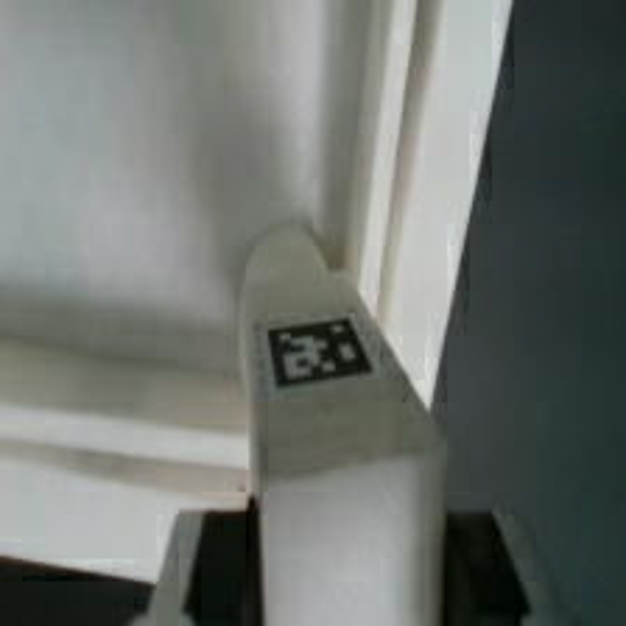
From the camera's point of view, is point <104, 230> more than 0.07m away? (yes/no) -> yes
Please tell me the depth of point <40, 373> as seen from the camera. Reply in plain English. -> The camera is 0.139m from point <40, 373>.
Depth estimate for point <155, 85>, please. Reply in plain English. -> About 0.141m from the camera.
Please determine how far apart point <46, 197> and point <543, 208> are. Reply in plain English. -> Around 0.179m, point to point.
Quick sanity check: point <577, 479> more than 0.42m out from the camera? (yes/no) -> no
